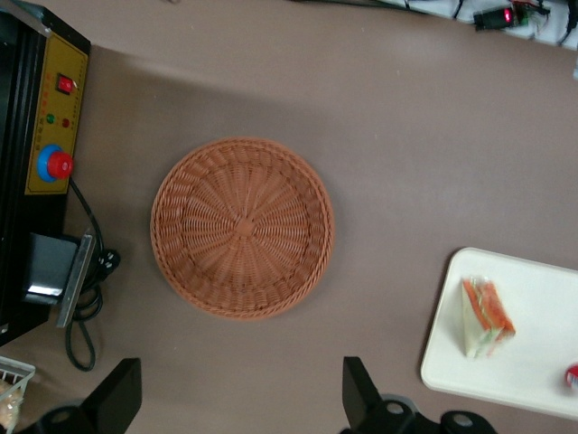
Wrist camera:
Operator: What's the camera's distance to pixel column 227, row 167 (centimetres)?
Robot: 59.0cm.
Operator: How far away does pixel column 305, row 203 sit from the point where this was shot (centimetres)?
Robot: 58.0cm.
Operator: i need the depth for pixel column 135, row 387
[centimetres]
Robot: 13.7cm.
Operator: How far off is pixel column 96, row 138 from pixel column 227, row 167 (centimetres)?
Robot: 22.5cm.
